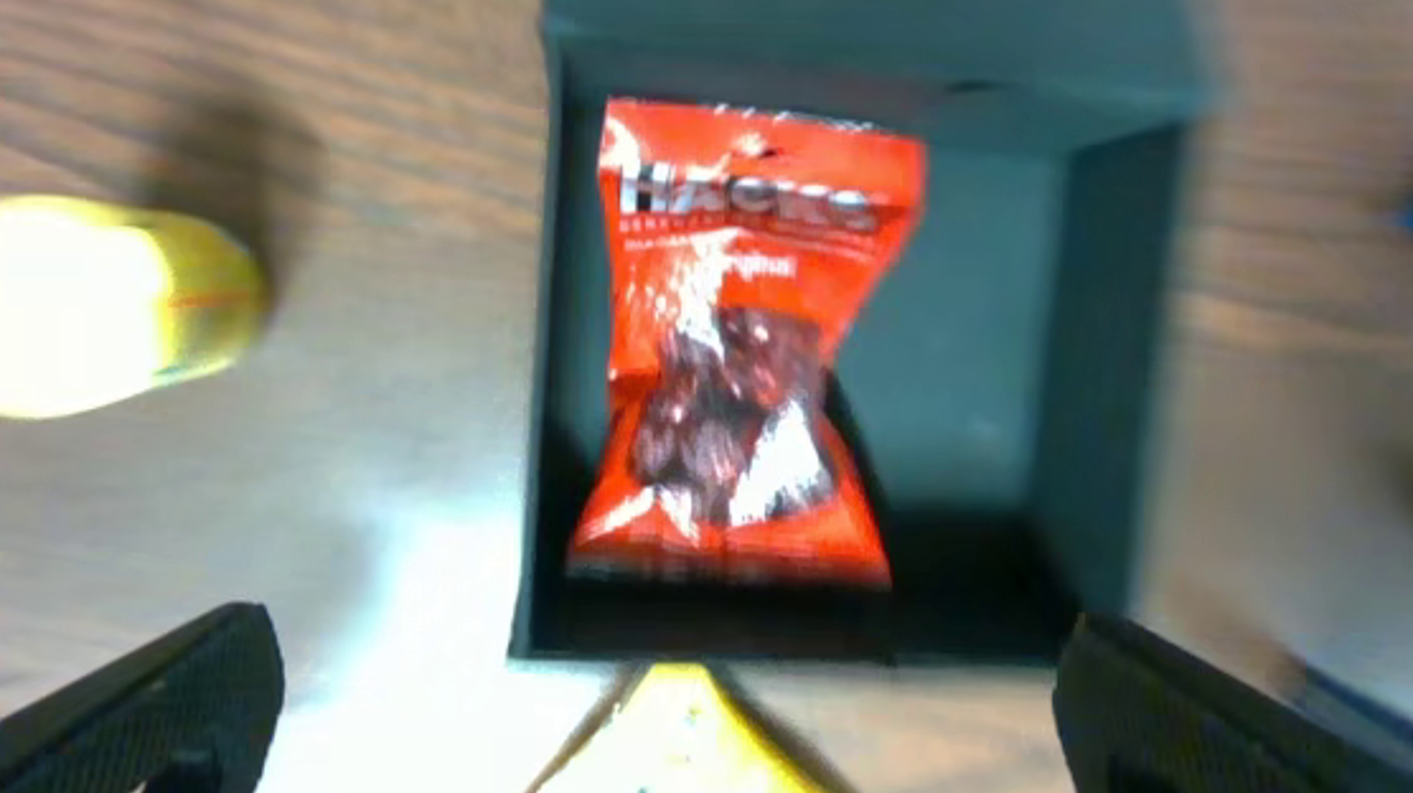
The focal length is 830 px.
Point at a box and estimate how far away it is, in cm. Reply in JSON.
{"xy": [974, 26], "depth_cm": 23.7}
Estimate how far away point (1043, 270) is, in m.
0.322
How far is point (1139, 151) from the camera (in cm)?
27.6
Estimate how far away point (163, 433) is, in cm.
29.9
